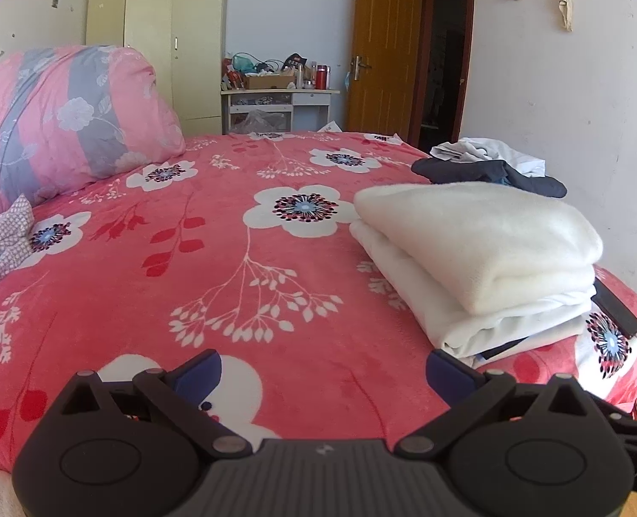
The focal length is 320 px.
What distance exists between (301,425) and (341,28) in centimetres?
284.7

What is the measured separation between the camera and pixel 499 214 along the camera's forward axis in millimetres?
282

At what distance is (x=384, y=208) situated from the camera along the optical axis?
1.276 feet

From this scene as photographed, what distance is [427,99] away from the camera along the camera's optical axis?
287.2 centimetres

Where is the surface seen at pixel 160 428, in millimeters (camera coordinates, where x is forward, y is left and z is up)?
(60, 37, -39)

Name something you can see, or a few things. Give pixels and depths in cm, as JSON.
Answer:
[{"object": "red floral bedspread", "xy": [236, 285], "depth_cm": 43.4}]

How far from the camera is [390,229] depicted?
0.37m

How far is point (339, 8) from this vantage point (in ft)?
6.82

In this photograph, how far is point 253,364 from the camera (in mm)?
314

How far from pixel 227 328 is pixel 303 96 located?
2198 mm

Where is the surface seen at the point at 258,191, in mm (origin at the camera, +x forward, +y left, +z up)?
(738, 141, 160)

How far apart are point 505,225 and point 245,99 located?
224.8cm

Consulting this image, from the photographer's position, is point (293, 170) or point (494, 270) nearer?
point (494, 270)

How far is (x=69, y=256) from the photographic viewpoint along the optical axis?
484mm

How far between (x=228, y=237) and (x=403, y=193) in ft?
1.04

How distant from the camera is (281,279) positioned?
1.461 feet

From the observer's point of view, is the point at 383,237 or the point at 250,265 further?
the point at 250,265

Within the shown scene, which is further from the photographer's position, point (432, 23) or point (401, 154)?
point (432, 23)
